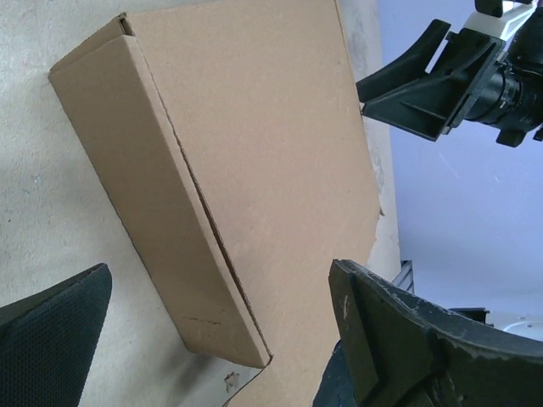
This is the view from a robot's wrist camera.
The TCP must translate sideways to align with the box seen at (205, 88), by 1.0 cm left.
To be level with the box, the gripper must still advance 7.5 cm.
